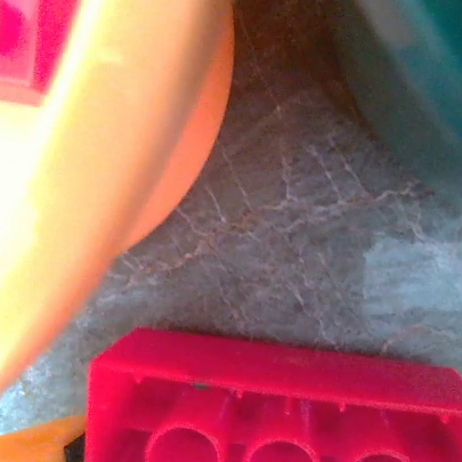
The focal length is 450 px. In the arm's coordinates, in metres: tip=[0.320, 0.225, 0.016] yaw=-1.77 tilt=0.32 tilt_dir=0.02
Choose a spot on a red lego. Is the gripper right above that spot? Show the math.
Red lego: at (282, 443)
Spot straight below the gripper: (288, 435)
Gap right in the picture ≈ 0.000 m
Gap up in the picture ≈ 0.009 m
Picture right, in the arm's axes = (cos(yaw), sin(yaw)) = (cos(-1.77), sin(-1.77)) = (-0.198, -0.980)
Picture up, in the arm's axes = (-sin(yaw), cos(yaw)) = (0.980, -0.198)
Move = gap right · picture right + gap up · picture up = 0.000 · (-0.198, -0.980) + 0.009 · (0.980, -0.198) = (0.009, -0.002) m
New position = tip + move = (0.320, 0.225) + (0.009, -0.002) = (0.329, 0.223) m
Length of the move = √(0.009² + (-0.002)²) = 0.009 m
Lined up (within 0.02 m)? 0.009 < 0.02, so yes
